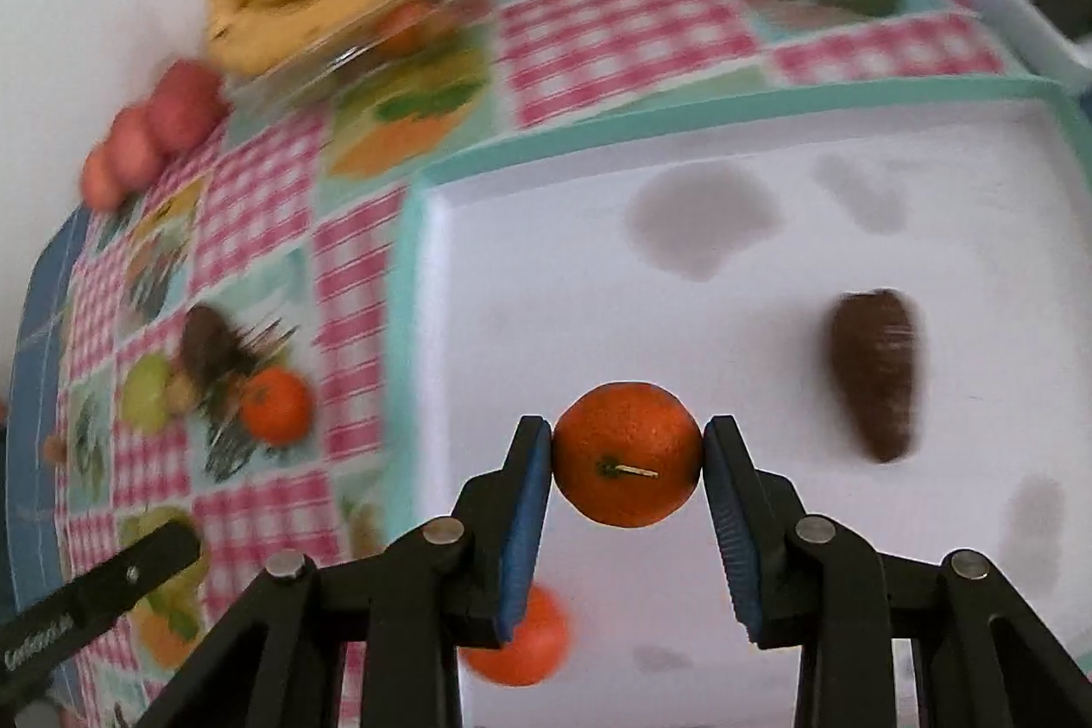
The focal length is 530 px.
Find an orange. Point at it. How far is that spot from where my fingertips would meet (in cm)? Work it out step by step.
Where the fingertips would meet: pixel (626, 441), depth ≈ 12.9 cm
Orange: pixel (626, 448), depth ≈ 11.1 cm
Forward = object depth - fingertip depth = 11.1 - 12.9 = -1.8 cm
Right of the fingertips ≈ 0.0 cm
Down from the fingertips ≈ -0.4 cm
Distance = √(forward² + right² + down²) = √((-1.8)² + 0.0² + (-0.4)²) = 1.8 cm
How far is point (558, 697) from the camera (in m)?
0.15
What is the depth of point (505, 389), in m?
0.20
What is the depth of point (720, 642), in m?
0.15
